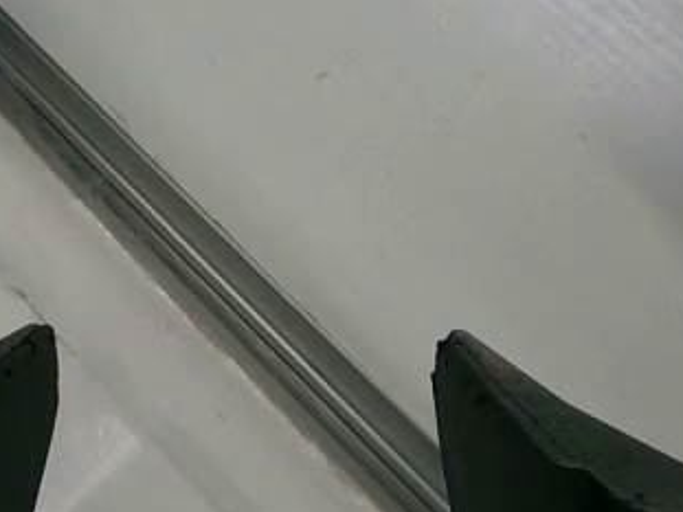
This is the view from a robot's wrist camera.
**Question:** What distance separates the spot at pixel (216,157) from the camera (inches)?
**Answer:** roughly 14.8 in

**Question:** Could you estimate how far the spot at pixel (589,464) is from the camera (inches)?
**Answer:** roughly 3.5 in

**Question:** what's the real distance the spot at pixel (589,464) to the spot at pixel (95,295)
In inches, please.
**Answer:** roughly 17.6 in

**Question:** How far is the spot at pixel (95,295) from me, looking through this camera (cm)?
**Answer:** roughly 50.2 cm

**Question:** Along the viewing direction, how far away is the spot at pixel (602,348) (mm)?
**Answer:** roughly 291 mm

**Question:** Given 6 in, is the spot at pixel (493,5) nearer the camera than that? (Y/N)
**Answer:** N

